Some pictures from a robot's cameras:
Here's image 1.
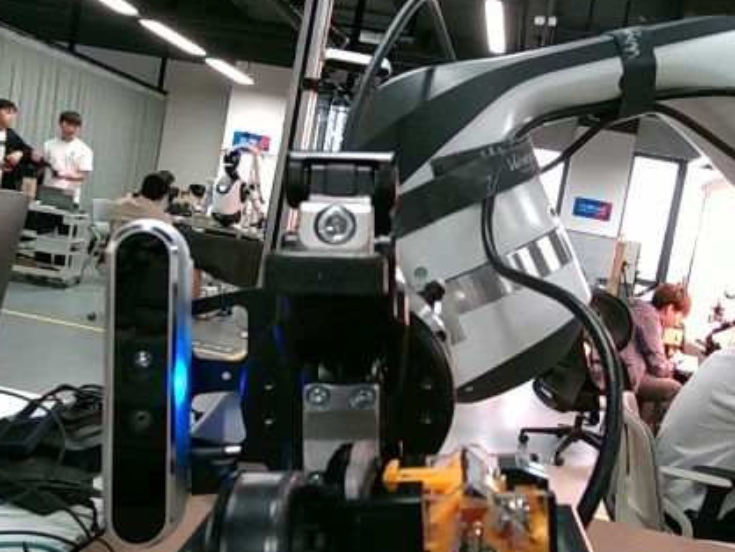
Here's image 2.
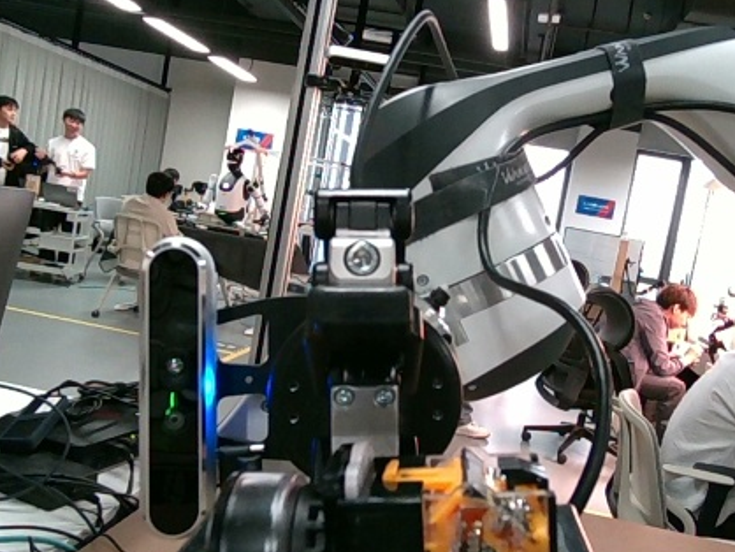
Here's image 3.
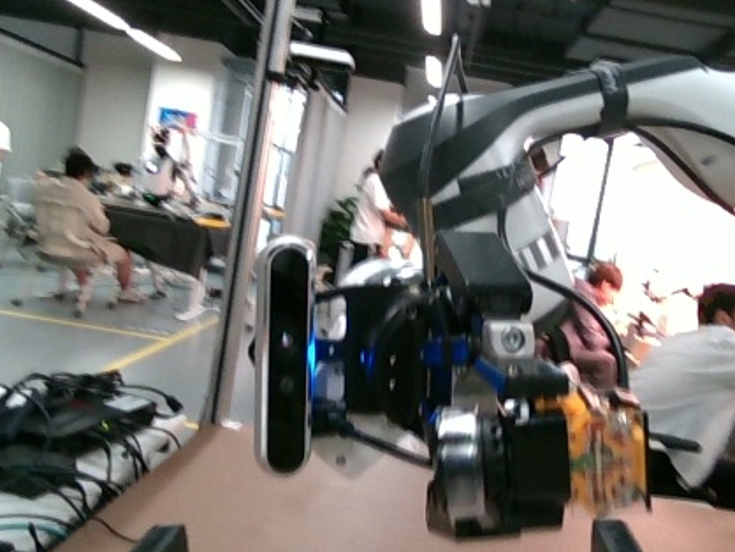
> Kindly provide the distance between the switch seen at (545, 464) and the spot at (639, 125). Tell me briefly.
Looks like 35 cm.
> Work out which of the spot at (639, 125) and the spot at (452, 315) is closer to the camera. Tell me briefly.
The spot at (452, 315).
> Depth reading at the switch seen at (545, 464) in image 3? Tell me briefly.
About 23 cm from the camera.
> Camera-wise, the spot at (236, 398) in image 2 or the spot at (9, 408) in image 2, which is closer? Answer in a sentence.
The spot at (236, 398) in image 2 is nearer the lens.
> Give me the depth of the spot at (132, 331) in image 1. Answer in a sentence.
It's about 22 cm away.
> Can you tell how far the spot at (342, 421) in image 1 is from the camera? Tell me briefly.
Around 16 cm.
